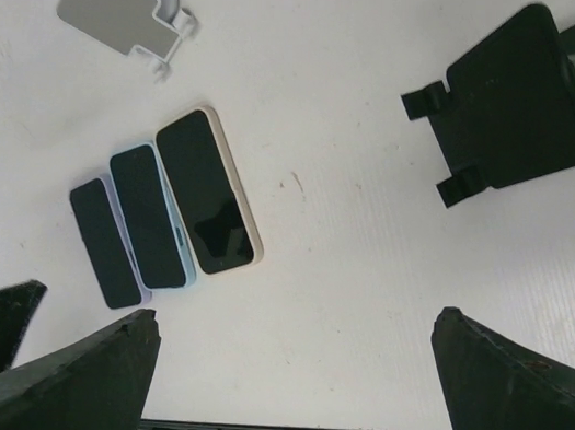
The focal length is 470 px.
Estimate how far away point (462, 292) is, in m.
0.352
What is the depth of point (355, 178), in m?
0.374
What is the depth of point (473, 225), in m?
0.336
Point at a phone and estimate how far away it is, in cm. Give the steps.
Location: (190, 139)
Edges: (182, 117), (234, 267)
Size in the image = √((234 − 182)² + (267 − 117)²) = 159 px
Actual size ≈ 14.5 cm
Distance from the camera = focal length × actual size ÷ size in the image = 470 × 14.5 ÷ 159 = 42.9 cm
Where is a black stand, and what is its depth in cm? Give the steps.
Location: (541, 99)
Edges: (496, 31), (552, 171)
Size in the image = √((552 − 496)² + (171 − 31)²) = 151 px
Actual size ≈ 6.7 cm
Distance from the camera = focal length × actual size ÷ size in the image = 470 × 6.7 ÷ 151 = 20.9 cm
